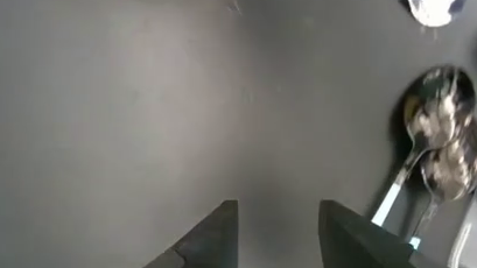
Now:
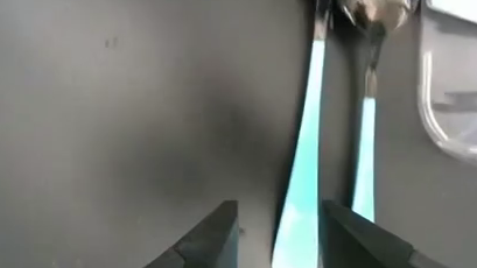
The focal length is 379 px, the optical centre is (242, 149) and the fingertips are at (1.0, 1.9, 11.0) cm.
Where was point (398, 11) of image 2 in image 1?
[458, 188]
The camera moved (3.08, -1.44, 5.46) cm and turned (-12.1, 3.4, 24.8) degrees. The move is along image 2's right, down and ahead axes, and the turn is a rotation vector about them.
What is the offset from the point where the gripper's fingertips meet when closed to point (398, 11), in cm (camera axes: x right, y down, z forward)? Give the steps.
Same point in image 1: (458, 188)
Lens distortion: small, but the point shifts too little to triangulate reliably
Depth by eye ≈ 13.3 cm
Right of the camera = (x - centre x) * depth / focal length = (398 - 242) * 13.3 / 379 = 5.5 cm
Down from the camera = (y - centre y) * depth / focal length = (11 - 149) * 13.3 / 379 = -4.8 cm
Offset = (right, down, depth) - fingertips = (5.5, -4.8, 13.3) - (1.0, 1.9, 11.0) = (4.5, -6.7, 2.3) cm
Would closing now pinch that exact spot? no
